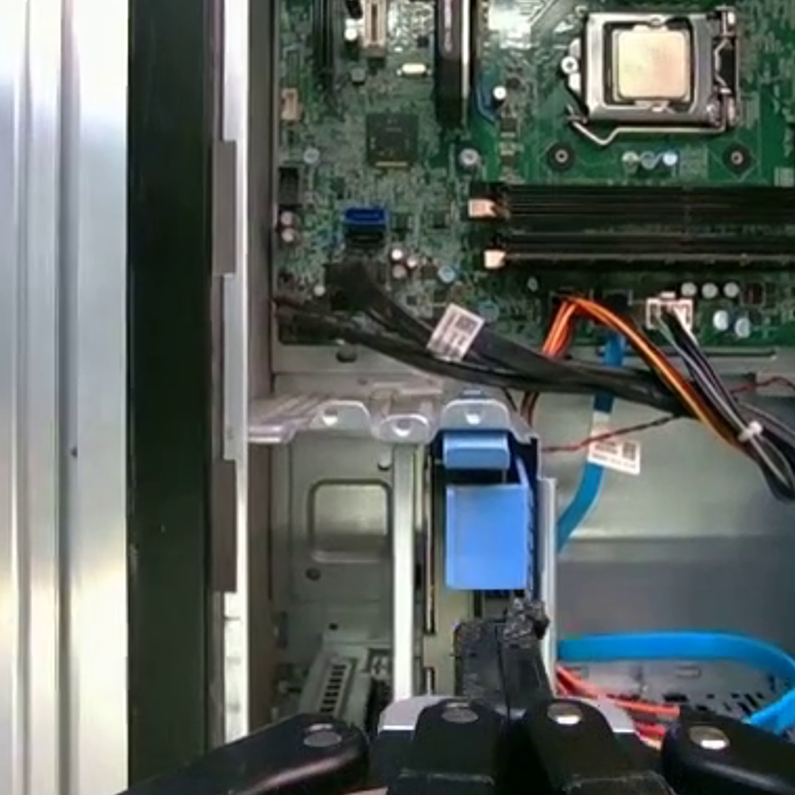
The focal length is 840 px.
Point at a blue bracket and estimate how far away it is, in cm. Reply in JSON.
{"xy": [491, 498], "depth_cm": 21.0}
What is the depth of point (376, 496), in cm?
36.2
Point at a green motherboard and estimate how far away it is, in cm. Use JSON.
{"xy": [565, 32], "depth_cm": 34.9}
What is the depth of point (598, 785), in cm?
9.9
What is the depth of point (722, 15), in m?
0.347
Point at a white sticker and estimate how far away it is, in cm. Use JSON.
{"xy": [458, 330], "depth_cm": 27.9}
